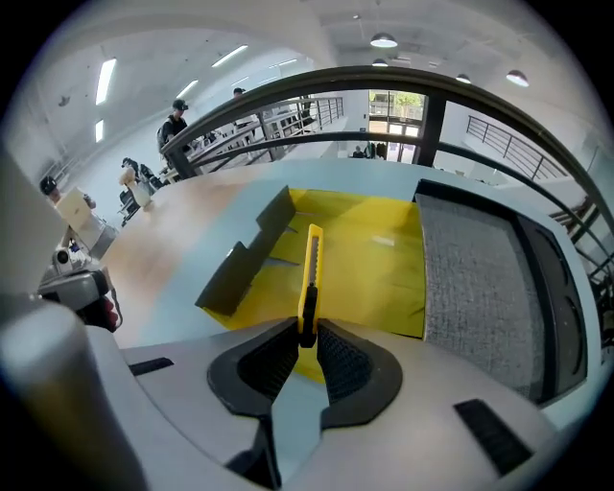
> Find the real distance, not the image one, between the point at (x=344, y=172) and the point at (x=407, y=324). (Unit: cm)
32.8 cm.
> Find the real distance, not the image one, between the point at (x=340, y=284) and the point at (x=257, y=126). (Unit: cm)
242.1 cm.
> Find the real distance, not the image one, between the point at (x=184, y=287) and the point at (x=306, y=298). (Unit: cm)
25.8 cm.
